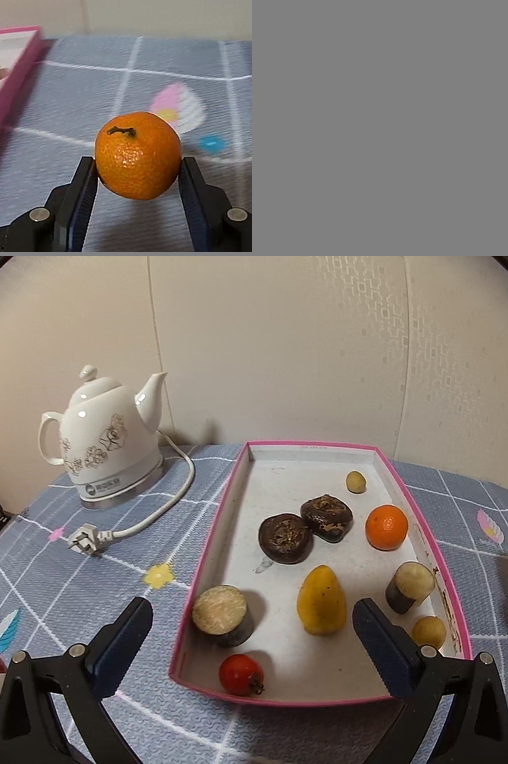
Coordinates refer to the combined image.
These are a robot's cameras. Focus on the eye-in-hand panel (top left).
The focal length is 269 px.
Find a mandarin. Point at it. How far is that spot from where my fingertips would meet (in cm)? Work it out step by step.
Where the fingertips would meet: pixel (139, 165), depth ~ 12.9 cm
Mandarin: pixel (137, 156), depth ~ 10.4 cm
Ahead = object depth - fingertip depth = 10.4 - 12.9 = -2.5 cm
Right of the fingertips ~ -0.1 cm
Down from the fingertips ~ -1.1 cm
Total distance = sqrt(ahead**2 + right**2 + down**2) = sqrt((-2.5)**2 + (-0.1)**2 + (-1.1)**2) = 2.7 cm
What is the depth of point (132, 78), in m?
0.26
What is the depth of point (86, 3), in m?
0.34
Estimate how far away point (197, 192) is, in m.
0.09
